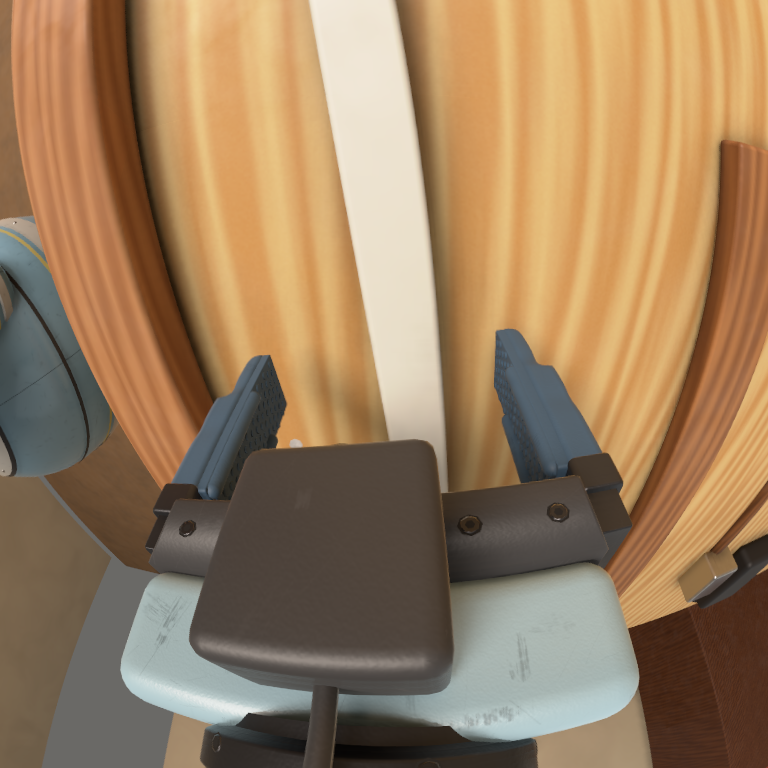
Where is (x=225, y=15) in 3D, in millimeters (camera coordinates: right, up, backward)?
(-68, 157, -91)

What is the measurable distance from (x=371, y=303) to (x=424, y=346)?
0.030 m

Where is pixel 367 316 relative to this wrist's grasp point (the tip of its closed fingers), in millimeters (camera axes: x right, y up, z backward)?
(-7, 22, 6)

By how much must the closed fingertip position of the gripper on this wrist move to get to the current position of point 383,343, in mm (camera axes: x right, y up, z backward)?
(0, 11, 0)

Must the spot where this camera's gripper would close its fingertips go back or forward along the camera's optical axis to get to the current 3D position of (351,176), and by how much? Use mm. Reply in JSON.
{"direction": "back", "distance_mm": 40}

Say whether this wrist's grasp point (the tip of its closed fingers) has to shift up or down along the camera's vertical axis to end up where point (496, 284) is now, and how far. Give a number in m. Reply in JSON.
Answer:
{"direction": "up", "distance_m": 0.041}

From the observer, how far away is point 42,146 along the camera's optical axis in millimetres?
92

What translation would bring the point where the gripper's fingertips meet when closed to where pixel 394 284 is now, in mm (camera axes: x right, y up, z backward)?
(4, 33, 16)

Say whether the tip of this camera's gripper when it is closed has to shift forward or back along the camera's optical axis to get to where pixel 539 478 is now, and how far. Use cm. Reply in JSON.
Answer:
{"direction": "back", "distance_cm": 5.7}

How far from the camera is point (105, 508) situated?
1769 mm

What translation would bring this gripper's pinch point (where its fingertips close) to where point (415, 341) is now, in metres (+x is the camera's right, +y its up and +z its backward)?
(0.013, 0.012, 0.001)

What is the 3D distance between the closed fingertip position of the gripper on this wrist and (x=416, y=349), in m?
0.016

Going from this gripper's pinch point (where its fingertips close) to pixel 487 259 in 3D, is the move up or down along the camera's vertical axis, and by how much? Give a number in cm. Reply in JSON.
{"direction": "up", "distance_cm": 5.1}

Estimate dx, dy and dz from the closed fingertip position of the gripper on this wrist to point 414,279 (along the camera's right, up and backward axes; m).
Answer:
(0.012, 0.034, 0.017)

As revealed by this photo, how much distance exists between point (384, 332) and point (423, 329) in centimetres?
1.6

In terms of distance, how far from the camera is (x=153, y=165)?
131 millimetres

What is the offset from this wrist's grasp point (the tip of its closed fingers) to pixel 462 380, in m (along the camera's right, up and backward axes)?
(0.043, -0.005, -0.040)

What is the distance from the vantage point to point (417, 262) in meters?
0.137

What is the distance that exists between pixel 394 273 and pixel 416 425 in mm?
79

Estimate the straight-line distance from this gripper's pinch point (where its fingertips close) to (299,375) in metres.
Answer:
0.062
